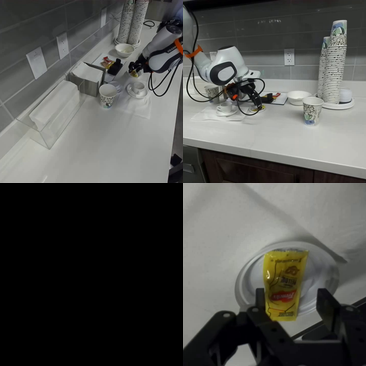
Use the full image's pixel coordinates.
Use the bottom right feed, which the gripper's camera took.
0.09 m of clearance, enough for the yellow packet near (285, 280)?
Yes.
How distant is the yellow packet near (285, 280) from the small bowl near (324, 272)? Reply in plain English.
~0.041 m
